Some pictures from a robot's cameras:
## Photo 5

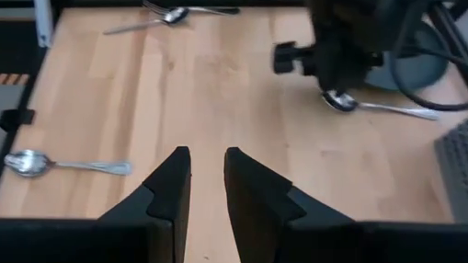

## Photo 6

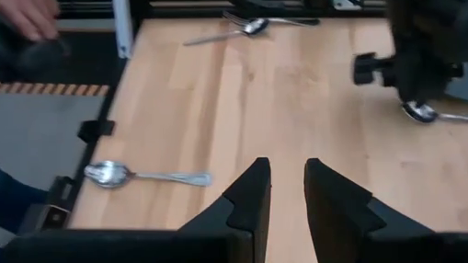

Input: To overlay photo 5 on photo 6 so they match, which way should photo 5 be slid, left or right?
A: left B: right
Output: B
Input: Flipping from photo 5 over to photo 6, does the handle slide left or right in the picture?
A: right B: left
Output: A
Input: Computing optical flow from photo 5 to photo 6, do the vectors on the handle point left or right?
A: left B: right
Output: B
